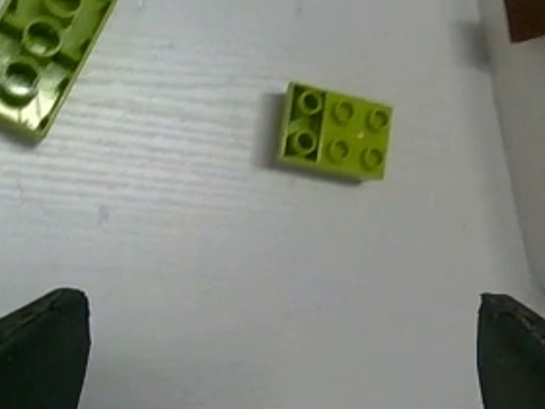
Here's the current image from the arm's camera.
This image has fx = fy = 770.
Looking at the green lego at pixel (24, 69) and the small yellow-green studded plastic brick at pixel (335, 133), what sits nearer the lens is the green lego.
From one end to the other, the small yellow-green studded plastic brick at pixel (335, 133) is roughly 46 mm.
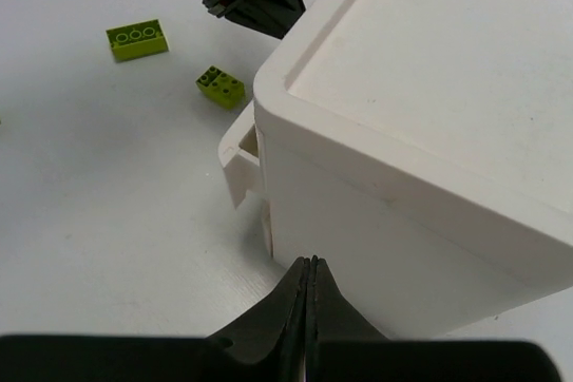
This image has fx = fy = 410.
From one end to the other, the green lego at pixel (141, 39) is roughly 63 mm.
